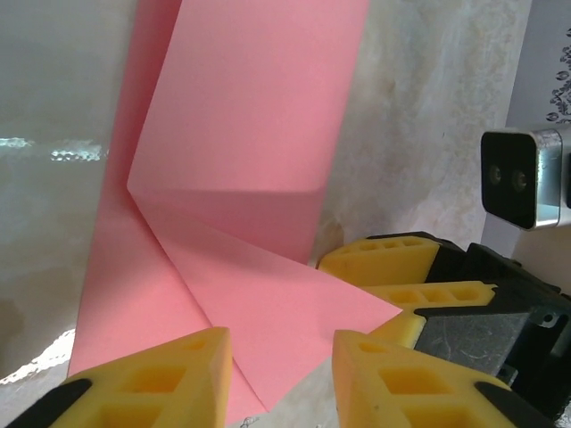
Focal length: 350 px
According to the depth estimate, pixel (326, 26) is 5.9 in from the camera.
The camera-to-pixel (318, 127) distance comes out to 6.3 in.
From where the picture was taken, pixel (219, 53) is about 4.4 in away.
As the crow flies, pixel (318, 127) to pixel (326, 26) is 1.7 in.
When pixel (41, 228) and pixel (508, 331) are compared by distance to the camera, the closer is pixel (41, 228).
